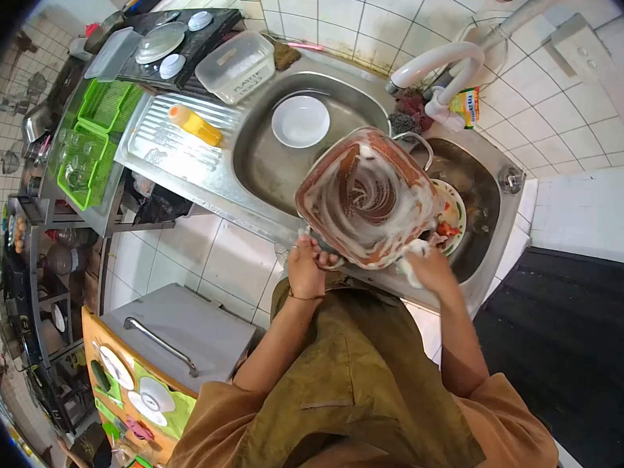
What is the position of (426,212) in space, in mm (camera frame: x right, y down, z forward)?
(245, -48, 480)

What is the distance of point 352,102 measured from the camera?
24.14 inches

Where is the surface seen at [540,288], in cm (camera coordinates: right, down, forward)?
(130.5, 30.5, 89.9)

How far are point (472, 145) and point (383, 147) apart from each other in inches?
11.61

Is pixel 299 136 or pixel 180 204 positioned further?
pixel 180 204

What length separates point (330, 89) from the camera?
59.8 cm

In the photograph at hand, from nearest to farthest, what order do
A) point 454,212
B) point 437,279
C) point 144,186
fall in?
point 437,279
point 454,212
point 144,186

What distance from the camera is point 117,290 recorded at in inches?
55.58

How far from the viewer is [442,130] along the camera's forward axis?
0.55 m

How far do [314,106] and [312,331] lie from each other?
1.822ft

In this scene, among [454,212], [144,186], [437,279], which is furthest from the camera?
[144,186]

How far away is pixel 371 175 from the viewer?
21.06 inches

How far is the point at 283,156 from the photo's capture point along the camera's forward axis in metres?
0.65

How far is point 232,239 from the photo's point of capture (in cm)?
139.1

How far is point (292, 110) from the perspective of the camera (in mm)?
615

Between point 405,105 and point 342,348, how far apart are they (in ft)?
1.82

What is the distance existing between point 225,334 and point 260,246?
0.55m

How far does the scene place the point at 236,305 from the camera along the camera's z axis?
136.4cm

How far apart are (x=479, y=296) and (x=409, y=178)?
0.39 meters

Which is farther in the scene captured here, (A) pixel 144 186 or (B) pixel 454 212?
(A) pixel 144 186

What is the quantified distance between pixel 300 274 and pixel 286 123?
0.44 m

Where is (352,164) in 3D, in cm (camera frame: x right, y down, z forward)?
(8.9, -15.8, 53.0)
